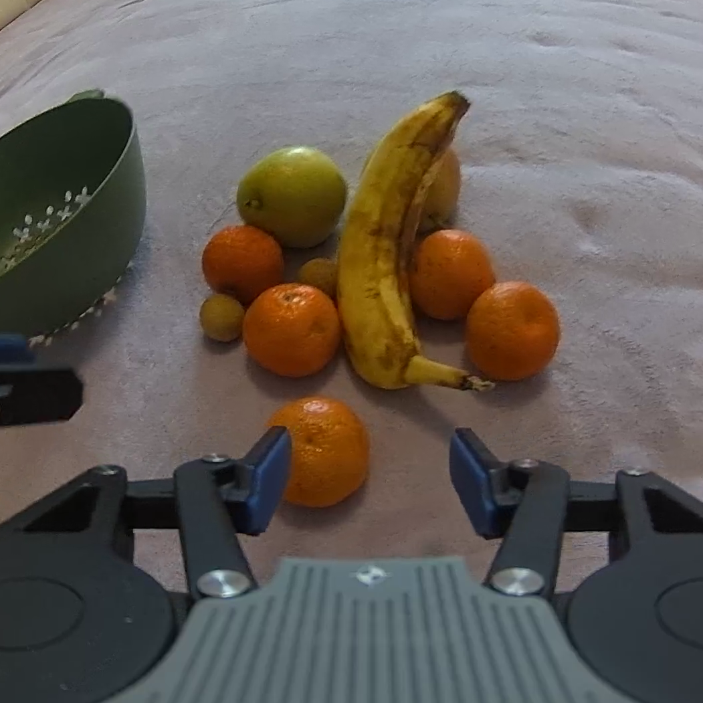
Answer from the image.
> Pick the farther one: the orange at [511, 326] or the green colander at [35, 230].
the green colander
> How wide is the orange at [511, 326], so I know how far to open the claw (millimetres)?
approximately 45 mm
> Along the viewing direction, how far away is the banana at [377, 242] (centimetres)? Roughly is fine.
approximately 25 cm
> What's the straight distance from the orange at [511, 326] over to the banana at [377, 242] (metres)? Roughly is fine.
approximately 0.08 m
